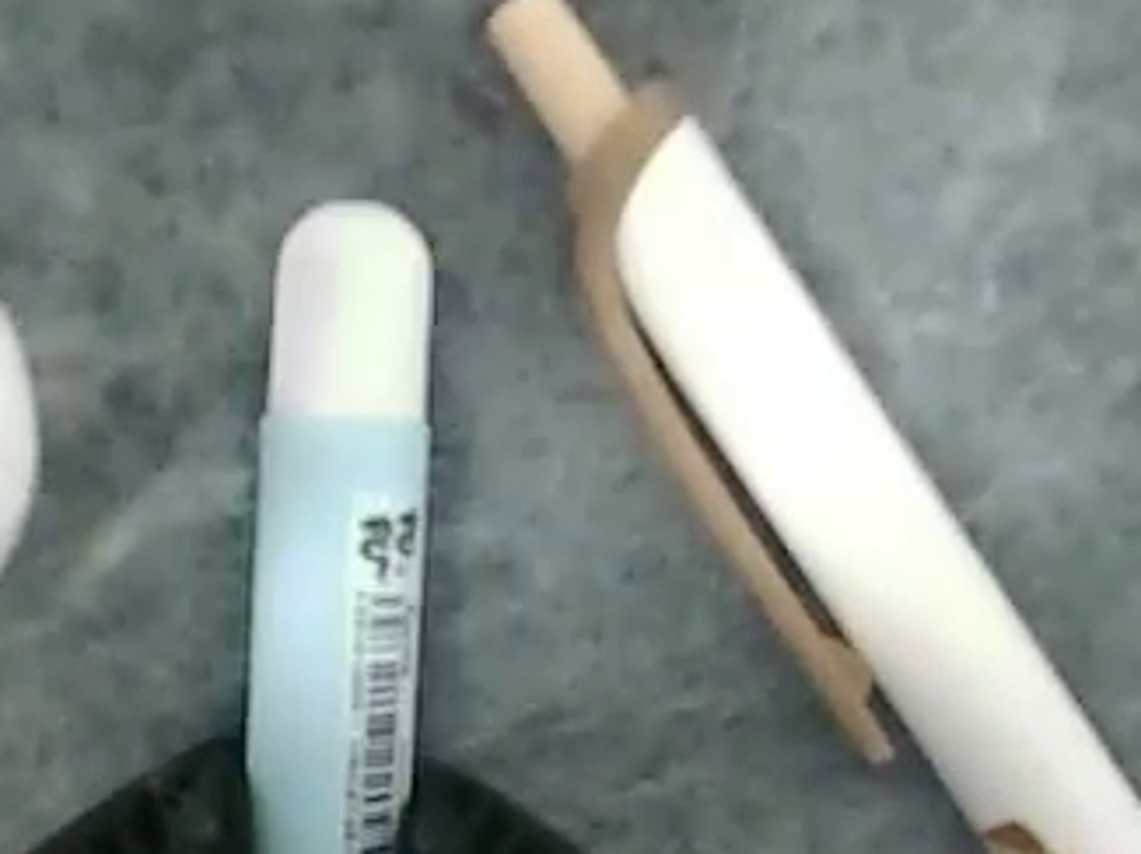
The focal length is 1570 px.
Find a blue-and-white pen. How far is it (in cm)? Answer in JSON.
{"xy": [344, 418], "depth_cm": 11.3}
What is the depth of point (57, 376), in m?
0.119
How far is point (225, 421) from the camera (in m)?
0.119
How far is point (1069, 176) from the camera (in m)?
0.115
